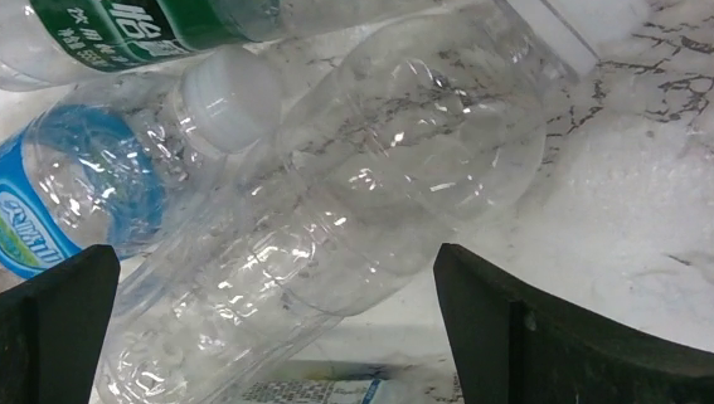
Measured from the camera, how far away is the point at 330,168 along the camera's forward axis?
0.208 meters

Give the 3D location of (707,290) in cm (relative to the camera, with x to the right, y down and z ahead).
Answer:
(11.2, 2.8, 18.9)

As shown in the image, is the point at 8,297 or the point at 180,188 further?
the point at 180,188

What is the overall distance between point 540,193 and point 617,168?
0.024 metres

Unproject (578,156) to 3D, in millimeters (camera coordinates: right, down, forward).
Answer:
(71, -15, 184)

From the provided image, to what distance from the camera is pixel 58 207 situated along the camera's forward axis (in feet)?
0.576

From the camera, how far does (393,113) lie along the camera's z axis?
0.194 m

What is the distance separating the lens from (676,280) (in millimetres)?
190

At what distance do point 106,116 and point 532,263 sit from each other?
16.2 centimetres

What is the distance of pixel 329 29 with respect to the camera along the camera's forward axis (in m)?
0.169

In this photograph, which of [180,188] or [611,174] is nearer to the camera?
[611,174]

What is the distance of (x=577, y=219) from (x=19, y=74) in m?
0.193

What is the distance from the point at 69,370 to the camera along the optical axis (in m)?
0.114

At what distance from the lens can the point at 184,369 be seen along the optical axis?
0.202 metres

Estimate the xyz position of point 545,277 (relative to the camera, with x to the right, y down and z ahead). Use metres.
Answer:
(0.066, 0.027, 0.202)

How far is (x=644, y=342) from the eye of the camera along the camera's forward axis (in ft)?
0.282

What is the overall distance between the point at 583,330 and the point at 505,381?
0.88 inches

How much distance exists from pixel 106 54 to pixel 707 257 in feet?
0.654

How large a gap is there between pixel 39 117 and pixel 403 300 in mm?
153

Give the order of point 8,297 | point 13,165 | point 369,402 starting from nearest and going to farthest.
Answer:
point 8,297 < point 13,165 < point 369,402

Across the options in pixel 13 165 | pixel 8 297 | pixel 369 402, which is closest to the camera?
pixel 8 297

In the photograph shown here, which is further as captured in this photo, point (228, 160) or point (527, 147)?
point (228, 160)

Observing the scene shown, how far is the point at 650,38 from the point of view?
0.166 metres
